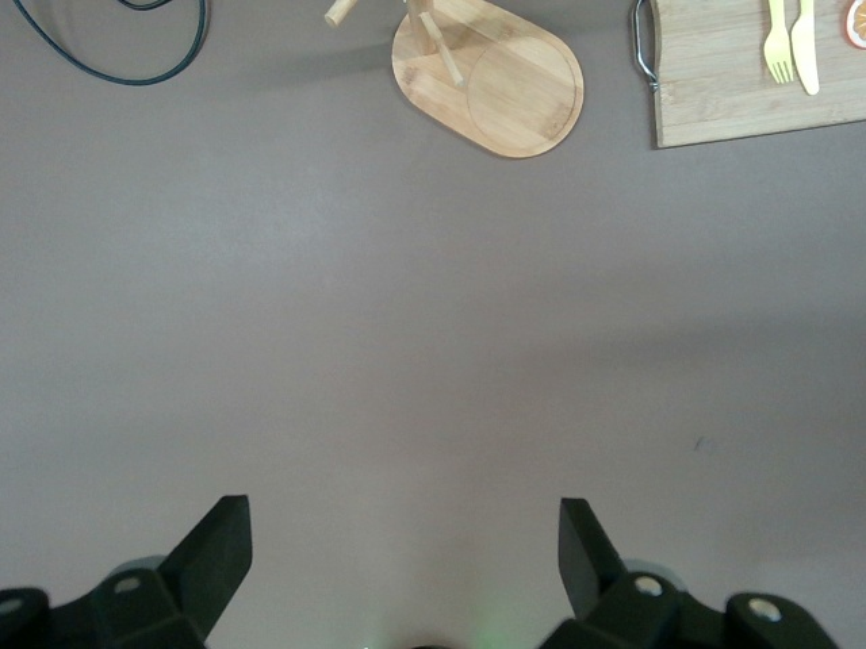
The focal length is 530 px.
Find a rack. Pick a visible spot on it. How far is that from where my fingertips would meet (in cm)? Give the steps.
Where the fingertips would meet: pixel (404, 528), depth ≈ 16.4 cm
Rack: pixel (508, 84), depth ≈ 57.3 cm
Ahead = object depth - fingertip depth = 57.3 - 16.4 = 40.9 cm
Right of the fingertips ≈ 8.8 cm
Down from the fingertips ≈ -33.2 cm
Distance = √(ahead² + right² + down²) = √(40.9² + 8.8² + (-33.2)²) = 53.4 cm
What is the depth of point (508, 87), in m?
0.574
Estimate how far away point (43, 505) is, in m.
0.689
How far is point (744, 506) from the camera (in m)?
0.659
